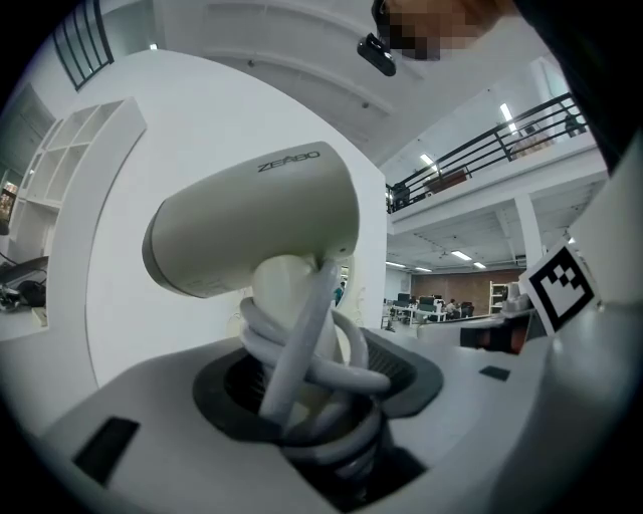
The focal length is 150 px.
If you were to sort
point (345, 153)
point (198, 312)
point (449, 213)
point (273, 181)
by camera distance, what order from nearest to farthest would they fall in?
1. point (273, 181)
2. point (198, 312)
3. point (345, 153)
4. point (449, 213)

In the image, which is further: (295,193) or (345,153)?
(345,153)

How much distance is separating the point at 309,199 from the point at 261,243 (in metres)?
0.035

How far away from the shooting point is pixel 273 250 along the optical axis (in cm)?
8.2

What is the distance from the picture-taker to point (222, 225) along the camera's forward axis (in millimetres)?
73

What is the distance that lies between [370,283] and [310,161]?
0.673 metres

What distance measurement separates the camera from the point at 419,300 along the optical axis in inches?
197.91

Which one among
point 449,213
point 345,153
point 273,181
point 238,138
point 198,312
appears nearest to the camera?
point 273,181

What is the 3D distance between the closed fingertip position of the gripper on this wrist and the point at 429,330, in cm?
11.6

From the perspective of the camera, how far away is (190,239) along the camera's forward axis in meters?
0.073

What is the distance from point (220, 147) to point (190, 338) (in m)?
0.732

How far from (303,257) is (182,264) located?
0.080 meters

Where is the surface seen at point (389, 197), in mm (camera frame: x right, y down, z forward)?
(1683, -1469, 3461)

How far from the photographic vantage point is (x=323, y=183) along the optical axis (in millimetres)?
72

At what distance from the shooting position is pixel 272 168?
72 millimetres

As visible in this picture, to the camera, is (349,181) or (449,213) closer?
(349,181)

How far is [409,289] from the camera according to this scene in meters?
5.090

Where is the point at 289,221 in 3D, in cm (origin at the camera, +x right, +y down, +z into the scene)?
(-1.6, -1.8, 7.5)

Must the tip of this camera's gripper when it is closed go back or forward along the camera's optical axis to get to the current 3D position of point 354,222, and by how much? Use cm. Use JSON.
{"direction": "back", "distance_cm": 2.8}

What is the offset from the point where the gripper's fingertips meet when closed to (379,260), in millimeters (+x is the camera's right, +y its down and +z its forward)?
(276, -31, 612)

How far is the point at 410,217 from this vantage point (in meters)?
2.819

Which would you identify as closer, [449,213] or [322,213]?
[322,213]

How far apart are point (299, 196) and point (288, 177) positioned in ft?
0.039

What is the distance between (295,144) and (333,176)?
72.5 centimetres

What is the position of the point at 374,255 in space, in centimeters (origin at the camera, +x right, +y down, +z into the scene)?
(25.3, -0.3, 70.8)

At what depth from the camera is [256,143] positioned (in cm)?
53.1

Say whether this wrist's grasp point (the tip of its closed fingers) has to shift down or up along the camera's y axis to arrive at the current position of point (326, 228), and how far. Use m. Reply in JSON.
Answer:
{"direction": "up", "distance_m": 0.068}
